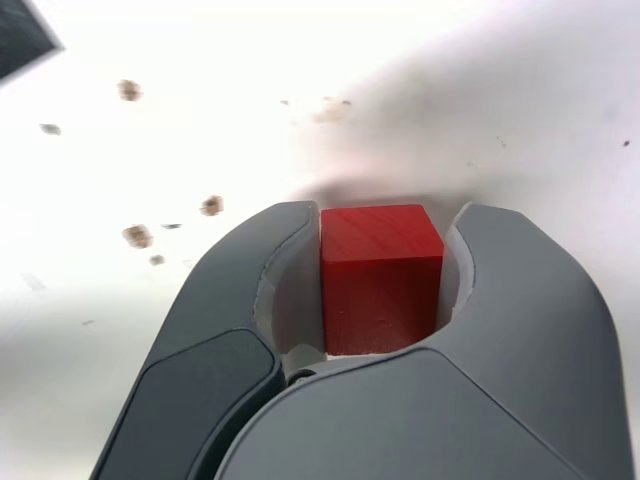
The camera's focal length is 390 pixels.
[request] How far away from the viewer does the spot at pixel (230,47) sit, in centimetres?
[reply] 14.4 cm
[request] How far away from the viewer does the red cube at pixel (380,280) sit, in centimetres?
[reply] 11.7 cm
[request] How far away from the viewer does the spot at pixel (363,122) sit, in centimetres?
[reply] 15.8 cm
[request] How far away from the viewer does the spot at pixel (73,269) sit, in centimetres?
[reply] 19.0 cm
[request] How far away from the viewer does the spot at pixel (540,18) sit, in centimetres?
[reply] 14.1 cm
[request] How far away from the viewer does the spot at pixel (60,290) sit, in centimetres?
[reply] 19.6 cm
